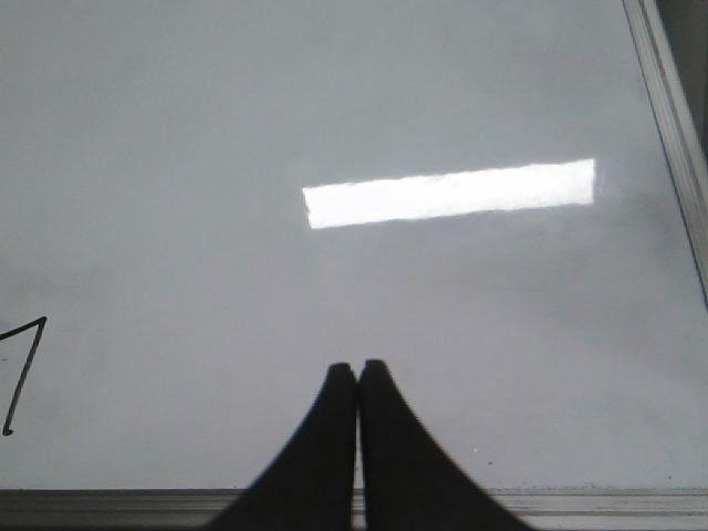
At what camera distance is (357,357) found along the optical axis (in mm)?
286

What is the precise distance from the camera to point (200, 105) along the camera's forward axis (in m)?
0.361

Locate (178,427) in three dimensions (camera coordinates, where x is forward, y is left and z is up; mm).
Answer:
(285, 94, -91)

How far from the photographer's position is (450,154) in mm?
324

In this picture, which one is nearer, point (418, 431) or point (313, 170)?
point (418, 431)

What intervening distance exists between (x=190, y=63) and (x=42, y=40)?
0.406ft

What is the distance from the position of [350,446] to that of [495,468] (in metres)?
0.204

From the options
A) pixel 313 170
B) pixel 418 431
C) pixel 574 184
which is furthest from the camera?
pixel 313 170

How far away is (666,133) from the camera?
0.314m

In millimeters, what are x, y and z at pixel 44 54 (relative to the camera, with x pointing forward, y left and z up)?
(397, 228, 145)

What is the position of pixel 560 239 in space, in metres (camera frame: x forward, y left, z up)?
(0.297, -0.110, 0.008)

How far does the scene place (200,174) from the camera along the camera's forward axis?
0.341 metres

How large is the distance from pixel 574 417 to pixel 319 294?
144 millimetres

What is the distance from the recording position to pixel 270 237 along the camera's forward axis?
31.9cm

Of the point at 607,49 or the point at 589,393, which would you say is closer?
the point at 589,393

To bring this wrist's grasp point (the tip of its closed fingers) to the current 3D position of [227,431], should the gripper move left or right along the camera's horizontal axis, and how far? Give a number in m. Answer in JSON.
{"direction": "left", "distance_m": 0.068}

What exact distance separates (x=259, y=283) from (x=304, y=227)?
42 mm

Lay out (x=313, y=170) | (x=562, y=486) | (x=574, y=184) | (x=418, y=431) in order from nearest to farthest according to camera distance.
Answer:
1. (x=418, y=431)
2. (x=562, y=486)
3. (x=574, y=184)
4. (x=313, y=170)

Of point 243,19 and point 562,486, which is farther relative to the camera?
point 243,19

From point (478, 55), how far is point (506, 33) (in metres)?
0.024

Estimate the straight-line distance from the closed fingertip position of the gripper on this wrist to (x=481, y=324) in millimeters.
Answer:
180

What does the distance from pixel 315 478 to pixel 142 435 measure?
248 millimetres

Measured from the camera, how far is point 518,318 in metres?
0.284

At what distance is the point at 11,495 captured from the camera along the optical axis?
283 millimetres

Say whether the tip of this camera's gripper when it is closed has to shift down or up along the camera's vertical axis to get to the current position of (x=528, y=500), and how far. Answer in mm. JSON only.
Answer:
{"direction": "down", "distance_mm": 82}

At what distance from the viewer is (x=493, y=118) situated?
0.329 m

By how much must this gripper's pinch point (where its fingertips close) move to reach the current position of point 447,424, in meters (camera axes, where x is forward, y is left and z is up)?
(0.152, -0.043, -0.053)
